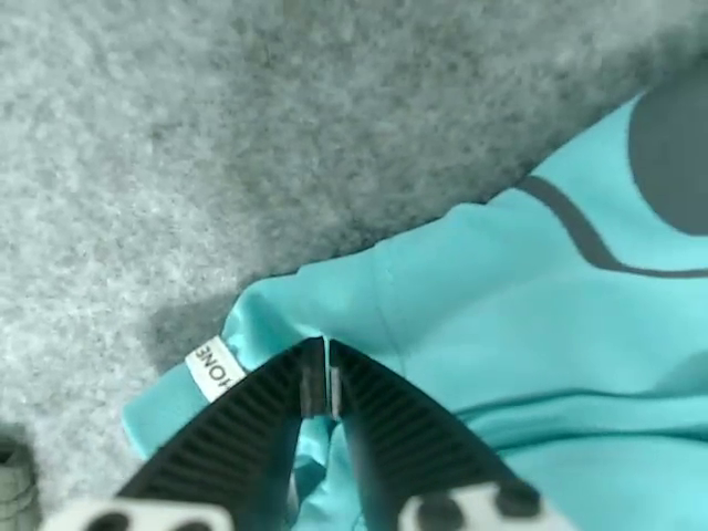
Question: distance camera the white label at (x=212, y=368)
Answer in cm.
Answer: about 12.1 centimeters

Question: distance camera the teal shirt at (x=531, y=321)
Answer in cm.
Answer: about 11.9 centimeters

Question: distance camera pixel (x=428, y=136)
Answer in cm.
Answer: about 11.2 centimeters

Question: distance camera pixel (x=142, y=254)
Answer in cm.
Answer: about 12.3 centimeters

Question: distance camera pixel (x=605, y=121)
Answer in cm.
Answer: about 10.9 centimeters

Question: distance camera pixel (x=337, y=52)
Answer in cm.
Answer: about 10.4 centimeters

